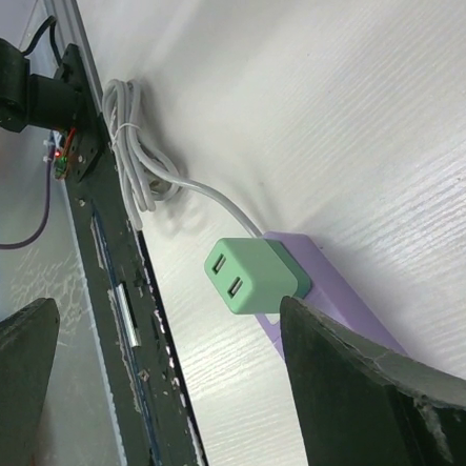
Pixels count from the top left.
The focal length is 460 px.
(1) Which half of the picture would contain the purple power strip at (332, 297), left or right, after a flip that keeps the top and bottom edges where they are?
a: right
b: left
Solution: b
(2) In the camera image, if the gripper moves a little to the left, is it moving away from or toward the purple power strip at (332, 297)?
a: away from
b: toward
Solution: a
